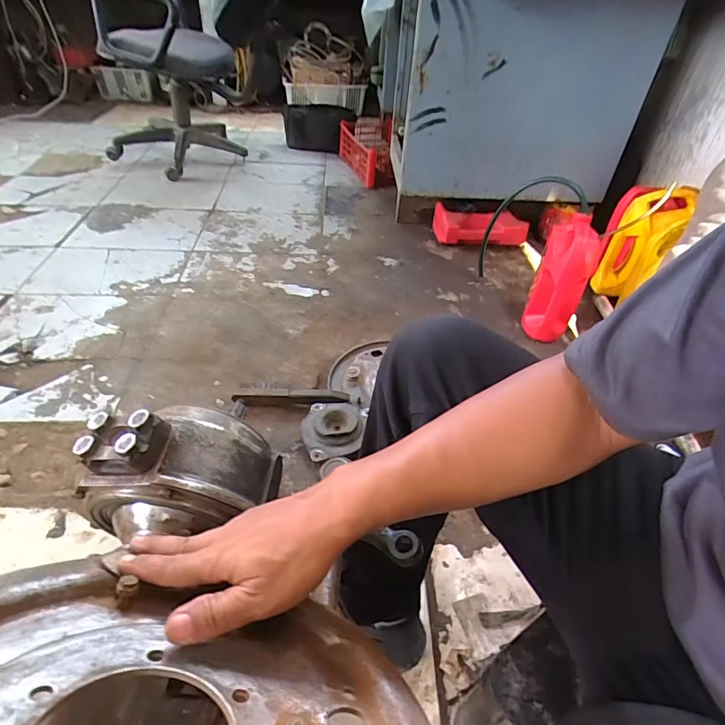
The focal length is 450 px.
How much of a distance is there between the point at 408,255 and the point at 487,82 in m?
0.489

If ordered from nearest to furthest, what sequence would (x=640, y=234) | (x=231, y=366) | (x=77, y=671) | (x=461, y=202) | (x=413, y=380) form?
(x=77, y=671) < (x=413, y=380) < (x=231, y=366) < (x=640, y=234) < (x=461, y=202)

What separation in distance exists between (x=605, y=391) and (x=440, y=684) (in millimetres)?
520

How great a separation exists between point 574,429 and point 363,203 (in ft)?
4.990

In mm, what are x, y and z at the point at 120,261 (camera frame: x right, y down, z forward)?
(-697, -290, 1302)

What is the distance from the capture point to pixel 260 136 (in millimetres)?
2089

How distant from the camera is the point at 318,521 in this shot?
297mm

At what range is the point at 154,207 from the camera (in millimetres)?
1554

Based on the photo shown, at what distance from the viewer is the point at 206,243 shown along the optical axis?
1417mm

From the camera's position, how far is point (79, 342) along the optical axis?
3.451 ft

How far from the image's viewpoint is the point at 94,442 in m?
0.389

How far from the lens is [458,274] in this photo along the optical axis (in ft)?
4.407

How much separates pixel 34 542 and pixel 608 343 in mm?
858

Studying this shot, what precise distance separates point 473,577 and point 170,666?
563 millimetres

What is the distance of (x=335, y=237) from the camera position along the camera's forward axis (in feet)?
4.927

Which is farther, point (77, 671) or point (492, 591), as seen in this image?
point (492, 591)

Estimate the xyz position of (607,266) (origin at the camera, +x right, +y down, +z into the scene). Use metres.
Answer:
(0.660, -0.257, 1.217)

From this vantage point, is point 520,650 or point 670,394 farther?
point 520,650

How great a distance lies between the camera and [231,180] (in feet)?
5.580

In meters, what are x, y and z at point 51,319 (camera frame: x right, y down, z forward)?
(-0.755, -0.105, 1.097)

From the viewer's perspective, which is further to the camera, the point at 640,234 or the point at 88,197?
the point at 88,197

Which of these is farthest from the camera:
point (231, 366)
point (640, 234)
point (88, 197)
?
point (88, 197)

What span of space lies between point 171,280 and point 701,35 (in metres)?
1.476
